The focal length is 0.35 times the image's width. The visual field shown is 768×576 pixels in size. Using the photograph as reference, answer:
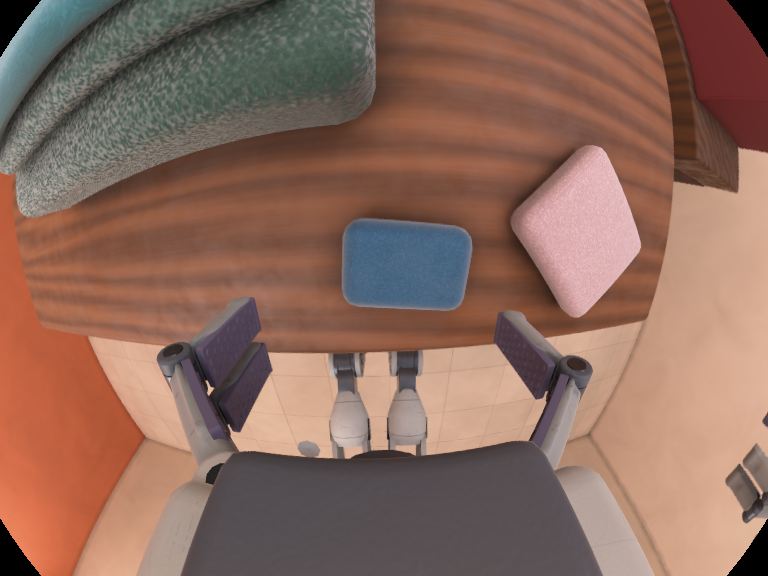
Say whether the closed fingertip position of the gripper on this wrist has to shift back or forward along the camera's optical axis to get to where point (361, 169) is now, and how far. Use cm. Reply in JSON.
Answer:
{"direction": "forward", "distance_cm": 12.7}

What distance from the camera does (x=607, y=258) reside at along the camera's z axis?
248mm

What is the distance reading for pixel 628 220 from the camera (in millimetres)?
229

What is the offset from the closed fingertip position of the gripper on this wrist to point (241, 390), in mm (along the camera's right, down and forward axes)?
(-60, 22, -30)

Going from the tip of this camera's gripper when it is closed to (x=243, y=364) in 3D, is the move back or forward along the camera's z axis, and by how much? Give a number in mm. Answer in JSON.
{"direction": "back", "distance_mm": 20}

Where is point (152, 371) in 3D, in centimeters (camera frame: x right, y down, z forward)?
(-152.6, 55.0, 125.6)

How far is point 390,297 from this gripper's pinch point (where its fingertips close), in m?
0.133

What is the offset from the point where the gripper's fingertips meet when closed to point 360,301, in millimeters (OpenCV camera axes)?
(-21, -9, 135)

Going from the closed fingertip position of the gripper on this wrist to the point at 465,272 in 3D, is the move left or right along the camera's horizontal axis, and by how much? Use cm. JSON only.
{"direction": "right", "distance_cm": 8.3}

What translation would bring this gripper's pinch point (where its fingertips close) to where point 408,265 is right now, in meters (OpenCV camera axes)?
(0.025, -0.044, 0.120)

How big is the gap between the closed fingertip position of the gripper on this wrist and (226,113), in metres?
0.174

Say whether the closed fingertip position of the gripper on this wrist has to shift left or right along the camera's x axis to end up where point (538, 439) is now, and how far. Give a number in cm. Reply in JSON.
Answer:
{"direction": "right", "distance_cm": 4.3}

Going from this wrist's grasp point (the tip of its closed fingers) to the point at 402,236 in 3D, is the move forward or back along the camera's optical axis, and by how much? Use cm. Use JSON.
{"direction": "forward", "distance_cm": 11.2}

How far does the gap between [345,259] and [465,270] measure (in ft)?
0.386

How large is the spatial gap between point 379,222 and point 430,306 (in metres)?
0.098

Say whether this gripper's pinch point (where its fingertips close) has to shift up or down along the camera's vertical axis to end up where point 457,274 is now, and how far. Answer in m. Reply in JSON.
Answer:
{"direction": "up", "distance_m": 0.036}

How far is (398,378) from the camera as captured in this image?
0.714 metres

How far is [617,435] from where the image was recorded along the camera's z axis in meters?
1.301

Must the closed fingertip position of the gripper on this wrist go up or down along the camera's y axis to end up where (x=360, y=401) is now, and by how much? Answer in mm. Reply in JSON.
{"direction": "down", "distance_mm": 283}

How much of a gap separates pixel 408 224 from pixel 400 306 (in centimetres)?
8.2
